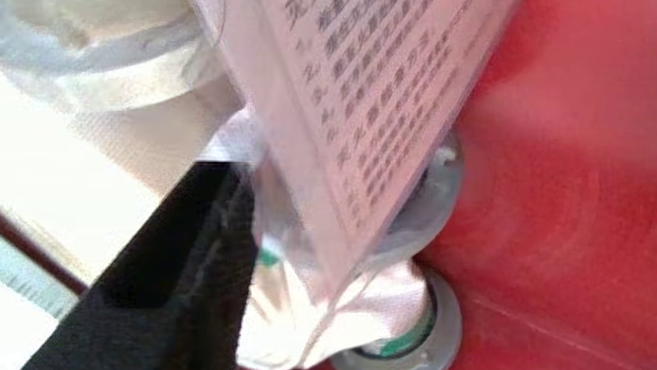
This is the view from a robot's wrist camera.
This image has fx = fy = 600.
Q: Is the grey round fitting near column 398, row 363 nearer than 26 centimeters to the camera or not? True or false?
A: False.
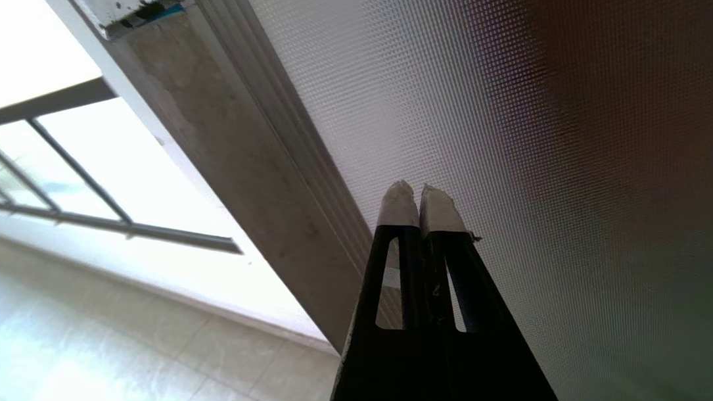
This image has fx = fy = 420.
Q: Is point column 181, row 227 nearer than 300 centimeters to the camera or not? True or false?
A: True.
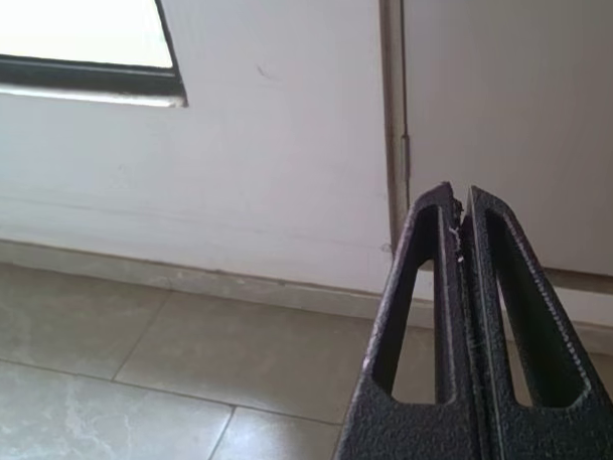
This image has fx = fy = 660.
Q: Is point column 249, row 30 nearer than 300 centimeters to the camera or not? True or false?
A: True.
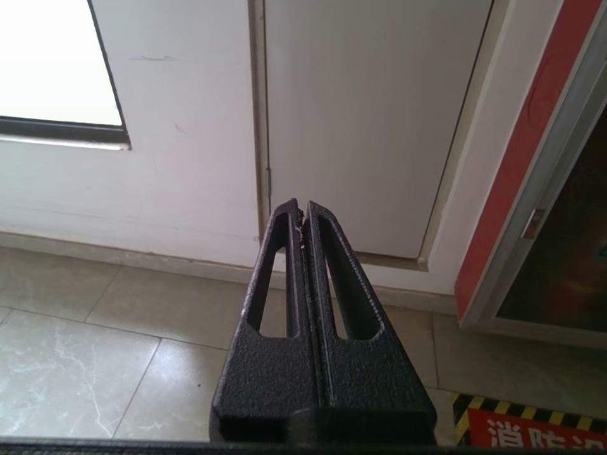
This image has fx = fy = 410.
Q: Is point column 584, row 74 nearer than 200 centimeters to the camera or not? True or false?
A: True.
